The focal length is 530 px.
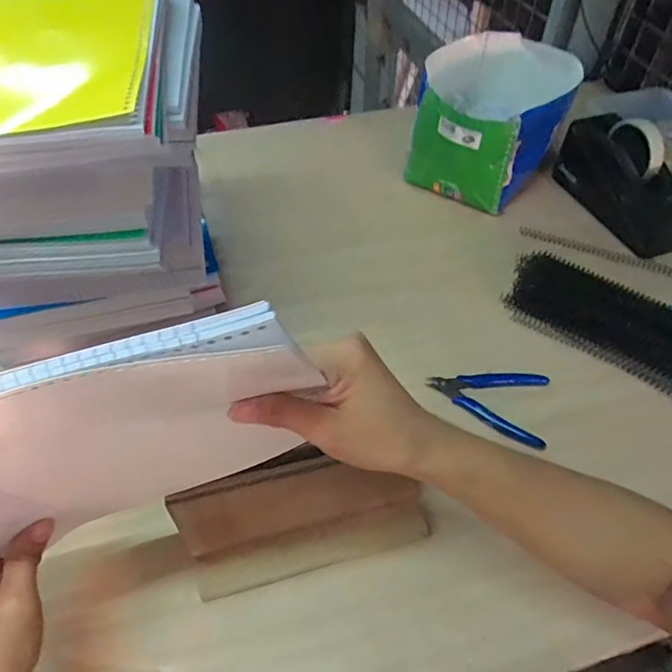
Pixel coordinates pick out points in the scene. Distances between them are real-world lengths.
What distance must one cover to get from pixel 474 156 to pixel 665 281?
30.5 cm

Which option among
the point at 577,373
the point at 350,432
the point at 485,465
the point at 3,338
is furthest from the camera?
the point at 577,373

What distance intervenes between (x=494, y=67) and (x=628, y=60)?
388 mm

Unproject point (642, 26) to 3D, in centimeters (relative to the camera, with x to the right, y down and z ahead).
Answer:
(56.8, -57.2, 99.0)

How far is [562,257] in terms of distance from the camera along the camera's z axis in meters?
0.714

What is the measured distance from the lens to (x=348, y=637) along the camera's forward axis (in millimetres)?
421

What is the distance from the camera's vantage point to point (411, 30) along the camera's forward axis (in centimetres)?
182.0

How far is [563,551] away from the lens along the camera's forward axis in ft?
1.135

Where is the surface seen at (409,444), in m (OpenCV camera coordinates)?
(0.040, 0.059, 0.289)

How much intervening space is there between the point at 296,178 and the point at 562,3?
671mm

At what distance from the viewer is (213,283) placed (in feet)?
2.032

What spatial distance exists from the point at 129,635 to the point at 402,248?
0.541 meters

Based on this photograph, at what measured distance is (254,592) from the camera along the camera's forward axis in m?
0.433

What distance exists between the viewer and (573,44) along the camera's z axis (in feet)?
3.440

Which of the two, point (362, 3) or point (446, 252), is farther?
point (362, 3)

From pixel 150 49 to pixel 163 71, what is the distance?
0.053ft

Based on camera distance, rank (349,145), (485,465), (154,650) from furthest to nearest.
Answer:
1. (349,145)
2. (154,650)
3. (485,465)

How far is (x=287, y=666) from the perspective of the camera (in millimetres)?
407

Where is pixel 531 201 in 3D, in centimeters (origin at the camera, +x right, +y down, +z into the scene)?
(29.1, -20.0, 79.5)

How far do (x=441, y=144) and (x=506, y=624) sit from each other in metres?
0.578

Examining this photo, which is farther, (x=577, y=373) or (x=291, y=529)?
(x=577, y=373)

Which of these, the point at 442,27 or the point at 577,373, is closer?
the point at 577,373

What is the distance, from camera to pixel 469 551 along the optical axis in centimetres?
45.6
